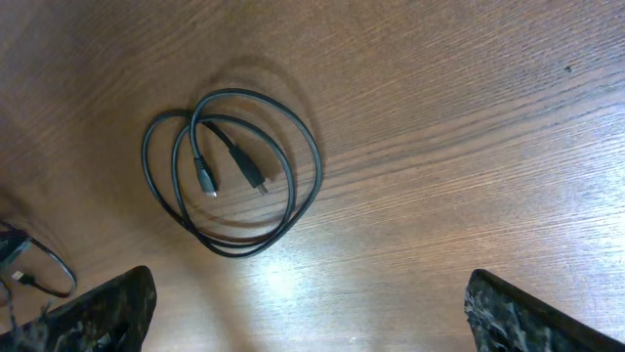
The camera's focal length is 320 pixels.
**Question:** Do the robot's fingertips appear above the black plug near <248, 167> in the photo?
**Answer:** no

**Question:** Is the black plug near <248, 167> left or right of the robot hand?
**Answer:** left

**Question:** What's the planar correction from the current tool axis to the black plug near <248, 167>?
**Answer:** left by 2.2 inches, then down by 1.6 inches

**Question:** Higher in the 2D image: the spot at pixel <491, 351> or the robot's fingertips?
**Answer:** the robot's fingertips

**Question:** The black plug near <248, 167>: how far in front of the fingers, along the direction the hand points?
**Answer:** 7.5 inches

